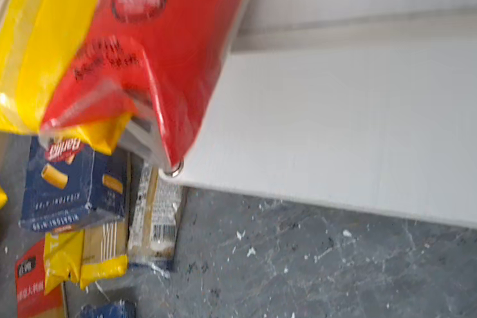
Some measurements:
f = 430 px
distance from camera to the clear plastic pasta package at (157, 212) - 56.5 cm
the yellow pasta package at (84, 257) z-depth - 60.9 cm
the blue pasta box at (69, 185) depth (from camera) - 58.7 cm
